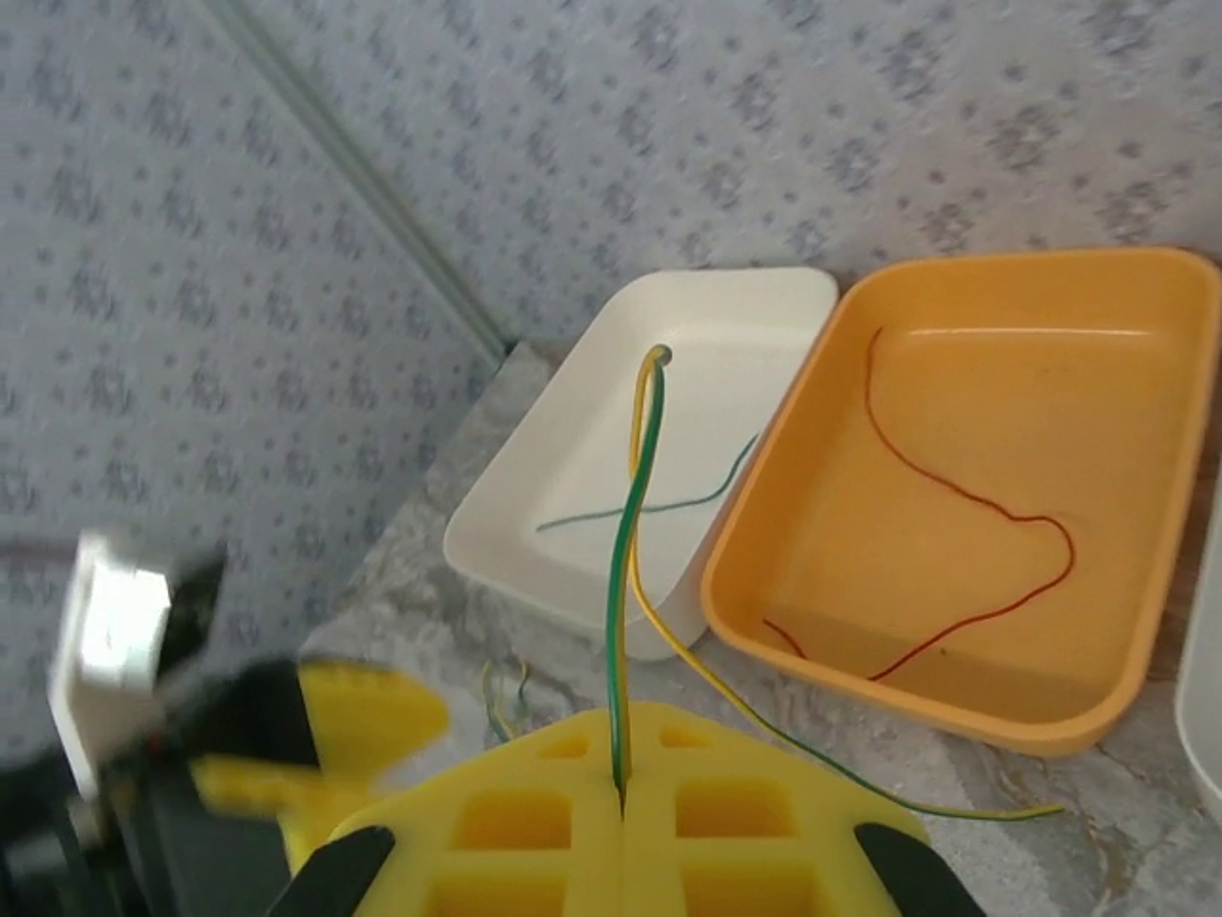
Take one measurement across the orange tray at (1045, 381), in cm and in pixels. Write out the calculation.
Physical size ≈ 25.4 cm
Opposite edges: (779, 409), (1181, 524)
Size in pixels = √((1181 − 779)² + (524 − 409)²) = 418 px
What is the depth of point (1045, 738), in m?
0.345
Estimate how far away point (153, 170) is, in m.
0.699
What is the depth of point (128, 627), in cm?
23.1
